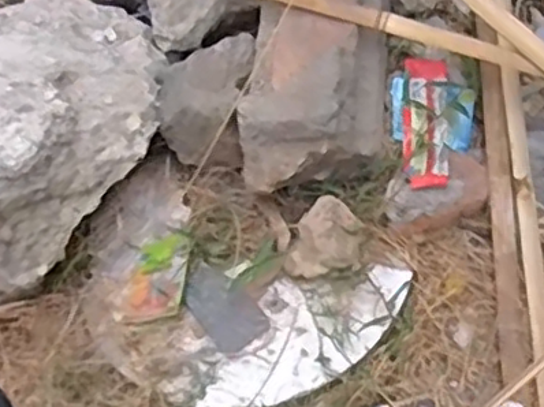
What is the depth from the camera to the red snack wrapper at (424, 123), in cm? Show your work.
Edges: (425, 58), (424, 188)
Actual size across the view ≈ 16.3 cm
Size in the image = √((425 - 424)² + (188 - 58)²) = 130 px
Focal length ≈ 790 px
Distance from the camera = focal length · actual size / size in the image = 790 · 16.3 / 130 = 99.1 cm
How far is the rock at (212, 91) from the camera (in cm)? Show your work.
Edges: (227, 36), (211, 164)
Actual size across the view ≈ 15.7 cm
Size in the image = √((227 - 211)² + (164 - 36)²) = 129 px
Distance from the camera = focal length · actual size / size in the image = 790 · 15.7 / 129 = 96.1 cm
